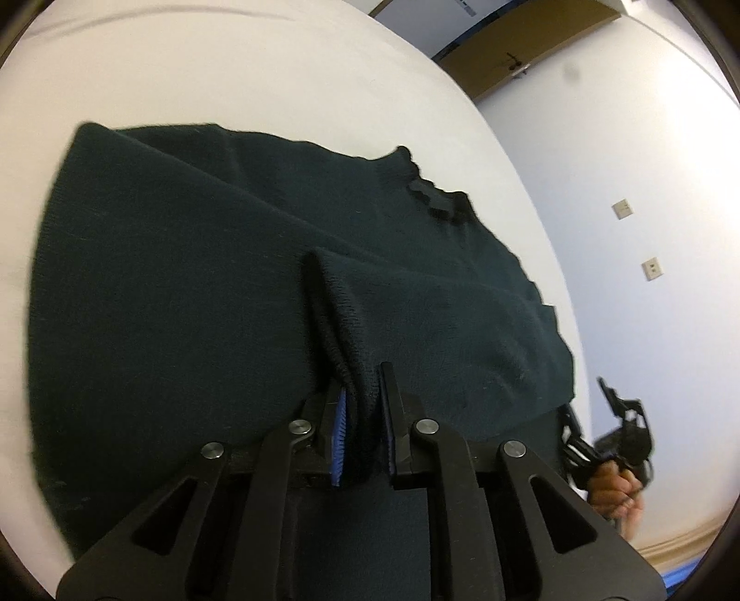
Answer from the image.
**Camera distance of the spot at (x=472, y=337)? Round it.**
18cm

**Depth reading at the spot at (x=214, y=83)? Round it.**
14cm

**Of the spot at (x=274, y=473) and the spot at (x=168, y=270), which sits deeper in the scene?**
the spot at (x=168, y=270)

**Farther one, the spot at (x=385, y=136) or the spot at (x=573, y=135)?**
the spot at (x=573, y=135)

